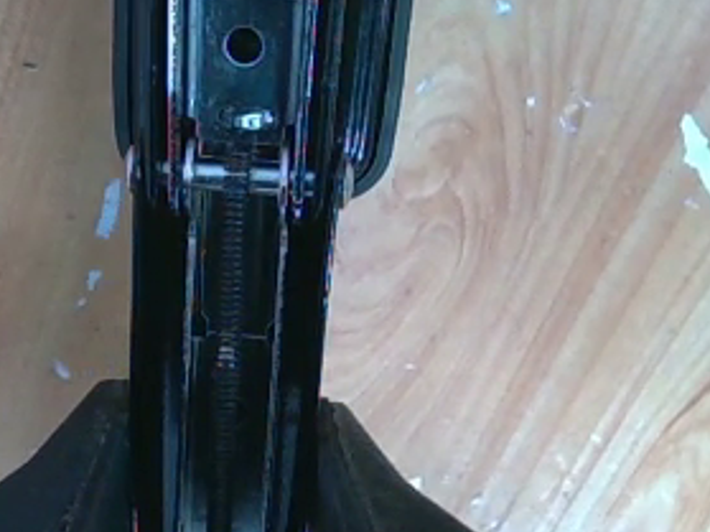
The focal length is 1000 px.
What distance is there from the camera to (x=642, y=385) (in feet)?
0.641

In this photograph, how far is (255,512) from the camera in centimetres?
12.3

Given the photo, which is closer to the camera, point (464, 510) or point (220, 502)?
point (220, 502)

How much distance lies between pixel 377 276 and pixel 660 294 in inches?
2.25

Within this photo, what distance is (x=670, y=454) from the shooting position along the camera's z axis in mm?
206

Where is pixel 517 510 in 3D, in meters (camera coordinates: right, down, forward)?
(0.031, 0.047, 0.195)

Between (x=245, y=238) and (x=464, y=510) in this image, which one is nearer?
(x=245, y=238)

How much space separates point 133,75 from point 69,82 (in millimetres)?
29

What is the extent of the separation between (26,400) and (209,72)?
6.8 cm

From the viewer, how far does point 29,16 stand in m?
0.126

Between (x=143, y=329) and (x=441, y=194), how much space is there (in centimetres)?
6.2

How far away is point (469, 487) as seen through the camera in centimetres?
18.8

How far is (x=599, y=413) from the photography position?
0.194m

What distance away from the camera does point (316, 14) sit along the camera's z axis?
10.4 centimetres

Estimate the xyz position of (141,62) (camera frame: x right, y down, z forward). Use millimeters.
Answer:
(-23, -22, 105)

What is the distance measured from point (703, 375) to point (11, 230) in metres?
0.134

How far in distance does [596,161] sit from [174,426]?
3.48 inches

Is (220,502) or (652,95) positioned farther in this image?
(652,95)

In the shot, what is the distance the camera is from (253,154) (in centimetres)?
10.8

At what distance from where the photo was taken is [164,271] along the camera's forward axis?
114 mm

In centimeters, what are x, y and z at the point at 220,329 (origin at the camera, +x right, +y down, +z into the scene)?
(-1.6, 0.8, 11.6)
